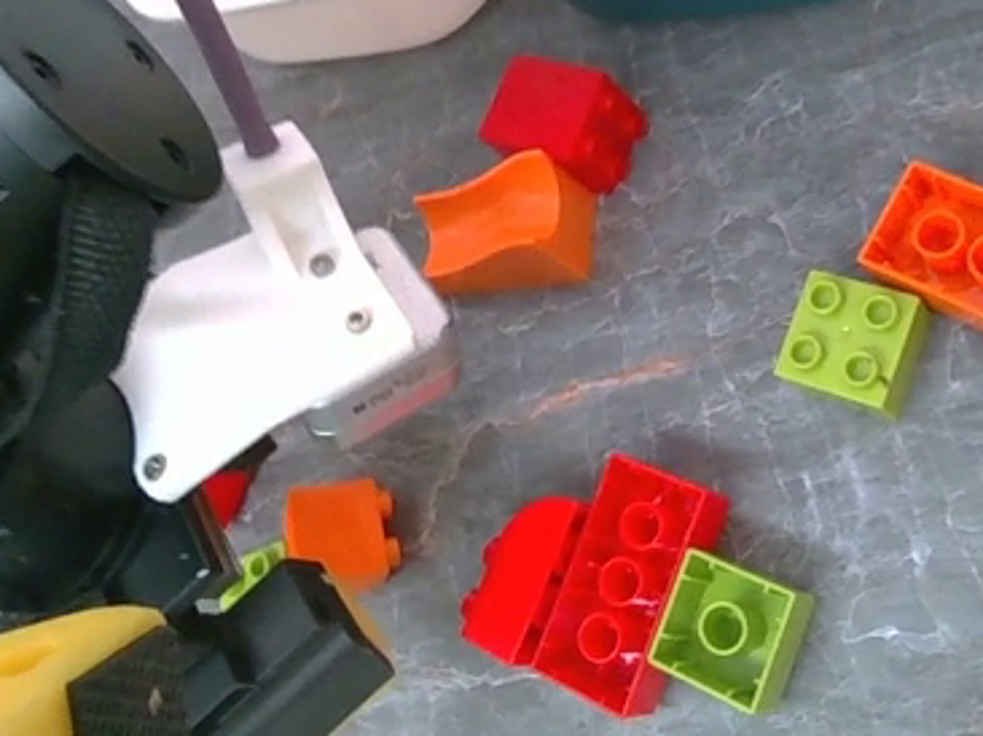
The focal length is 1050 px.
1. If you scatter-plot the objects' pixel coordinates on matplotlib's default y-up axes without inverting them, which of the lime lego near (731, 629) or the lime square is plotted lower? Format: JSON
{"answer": "the lime square"}
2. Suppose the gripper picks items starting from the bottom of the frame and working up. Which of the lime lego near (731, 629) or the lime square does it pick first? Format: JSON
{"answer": "the lime lego"}
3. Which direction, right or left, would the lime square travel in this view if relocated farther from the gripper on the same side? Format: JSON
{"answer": "right"}
